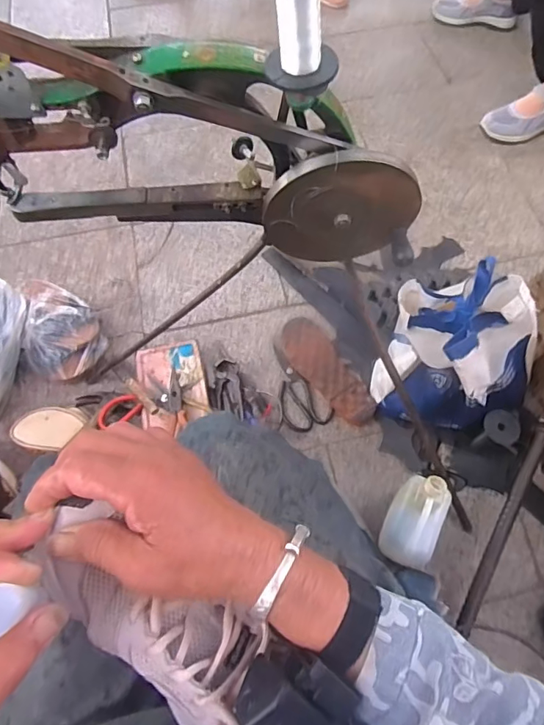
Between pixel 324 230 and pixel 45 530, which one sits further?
pixel 324 230

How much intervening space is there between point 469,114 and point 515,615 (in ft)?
3.721

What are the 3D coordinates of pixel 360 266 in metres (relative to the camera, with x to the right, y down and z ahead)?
(0.185, -0.201, 1.012)

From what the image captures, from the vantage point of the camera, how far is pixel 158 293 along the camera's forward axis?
105.3 cm

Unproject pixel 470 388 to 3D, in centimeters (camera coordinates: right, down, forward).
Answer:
(27.9, 3.6, 68.9)

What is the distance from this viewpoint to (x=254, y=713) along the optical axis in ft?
0.836

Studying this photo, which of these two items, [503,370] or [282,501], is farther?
[503,370]

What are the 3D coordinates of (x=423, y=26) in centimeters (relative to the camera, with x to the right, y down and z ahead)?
(44.1, -98.2, 138.3)

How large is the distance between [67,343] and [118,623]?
29.11 inches

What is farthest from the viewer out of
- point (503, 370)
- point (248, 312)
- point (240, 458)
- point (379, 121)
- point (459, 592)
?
point (379, 121)

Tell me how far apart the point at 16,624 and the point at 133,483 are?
8.1 centimetres

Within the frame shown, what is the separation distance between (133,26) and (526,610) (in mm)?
1768

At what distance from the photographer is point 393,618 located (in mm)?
286

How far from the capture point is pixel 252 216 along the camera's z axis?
55.0cm

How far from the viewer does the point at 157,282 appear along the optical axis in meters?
1.062

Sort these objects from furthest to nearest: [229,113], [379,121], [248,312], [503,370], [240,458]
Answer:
[379,121]
[248,312]
[503,370]
[240,458]
[229,113]

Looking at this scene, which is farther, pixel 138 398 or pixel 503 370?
pixel 138 398

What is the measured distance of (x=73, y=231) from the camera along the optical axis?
116.6 cm

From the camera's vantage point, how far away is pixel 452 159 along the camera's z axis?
1143 millimetres

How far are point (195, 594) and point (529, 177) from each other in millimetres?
1164

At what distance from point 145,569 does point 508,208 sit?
108.7cm

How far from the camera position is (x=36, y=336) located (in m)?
0.987

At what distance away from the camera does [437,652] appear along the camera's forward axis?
281mm
